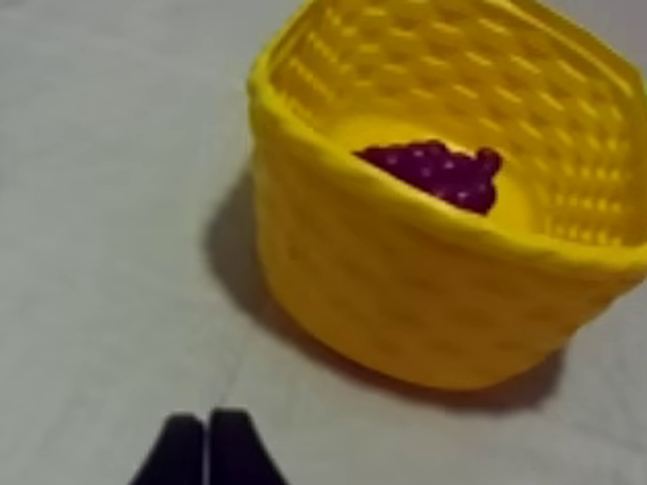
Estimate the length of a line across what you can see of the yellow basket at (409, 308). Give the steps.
True size ≈ 16.7 cm
Opposite edges: (264, 47), (611, 303)
Size in pixels = √((611 - 264)² + (303 - 47)²) = 431 px
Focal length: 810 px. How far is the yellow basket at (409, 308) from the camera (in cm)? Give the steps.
Depth = focal length × true size / size in pixels = 810 × 16.7 / 431 = 31.4 cm
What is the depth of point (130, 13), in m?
0.51
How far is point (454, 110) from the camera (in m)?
0.46
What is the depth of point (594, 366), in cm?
37.4
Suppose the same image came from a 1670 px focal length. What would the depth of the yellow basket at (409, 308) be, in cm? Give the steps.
Depth = focal length × true size / size in pixels = 1670 × 16.7 / 431 = 64.7 cm
